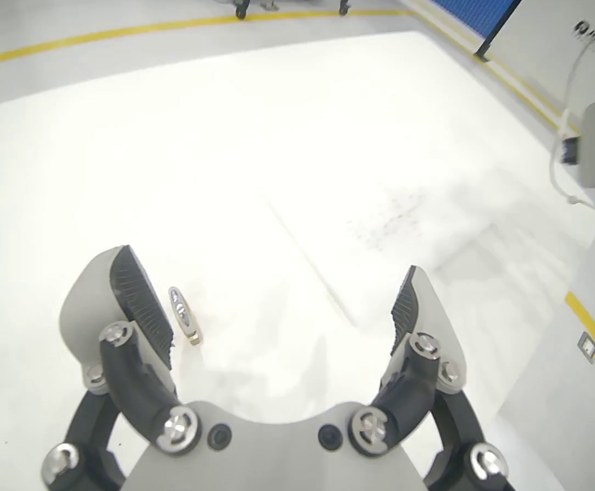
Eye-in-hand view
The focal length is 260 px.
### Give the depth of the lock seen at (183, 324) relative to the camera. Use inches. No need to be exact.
Approximately 8 inches.

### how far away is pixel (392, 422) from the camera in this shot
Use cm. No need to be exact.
Approximately 6 centimetres.

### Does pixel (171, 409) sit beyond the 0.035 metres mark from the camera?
Yes.

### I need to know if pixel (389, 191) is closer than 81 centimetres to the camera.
Yes.

